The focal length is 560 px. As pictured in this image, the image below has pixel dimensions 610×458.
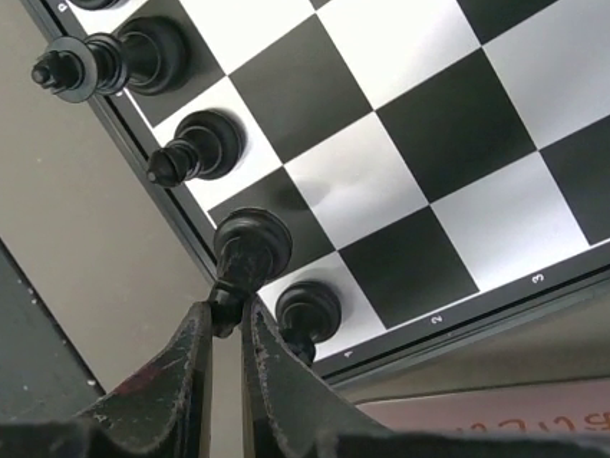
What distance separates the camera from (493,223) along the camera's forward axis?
7.35 inches

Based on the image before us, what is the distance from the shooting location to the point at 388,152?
185mm

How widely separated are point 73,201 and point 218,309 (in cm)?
13.7

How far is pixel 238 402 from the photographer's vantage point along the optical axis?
8.3 centimetres

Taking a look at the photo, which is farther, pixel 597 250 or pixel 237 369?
pixel 597 250

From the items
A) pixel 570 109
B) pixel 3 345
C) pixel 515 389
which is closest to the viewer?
pixel 570 109

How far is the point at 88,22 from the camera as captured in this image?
0.625 ft

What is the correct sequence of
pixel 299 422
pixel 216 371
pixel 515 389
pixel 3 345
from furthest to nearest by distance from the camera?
pixel 3 345
pixel 515 389
pixel 216 371
pixel 299 422

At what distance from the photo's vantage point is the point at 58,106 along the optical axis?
8.93 inches

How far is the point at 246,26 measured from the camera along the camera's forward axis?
0.18m

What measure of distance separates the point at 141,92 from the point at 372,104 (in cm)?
7.6

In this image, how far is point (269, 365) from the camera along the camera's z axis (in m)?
0.10

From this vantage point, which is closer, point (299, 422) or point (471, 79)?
point (299, 422)

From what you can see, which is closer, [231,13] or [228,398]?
[228,398]

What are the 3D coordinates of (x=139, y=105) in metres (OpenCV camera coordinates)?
(-0.059, -0.044, 0.196)

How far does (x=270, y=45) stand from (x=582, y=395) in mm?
165

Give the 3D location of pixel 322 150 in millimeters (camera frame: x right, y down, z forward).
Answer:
(5, -26, 189)

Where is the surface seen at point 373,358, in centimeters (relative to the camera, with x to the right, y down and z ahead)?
(2.5, 4.8, 21.2)

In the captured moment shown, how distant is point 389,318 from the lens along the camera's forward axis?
0.675 feet

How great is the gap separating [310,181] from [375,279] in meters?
0.04

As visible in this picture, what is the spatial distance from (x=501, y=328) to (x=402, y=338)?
33mm

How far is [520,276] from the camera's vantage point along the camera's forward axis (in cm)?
19.1

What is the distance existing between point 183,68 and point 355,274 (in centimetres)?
9.3
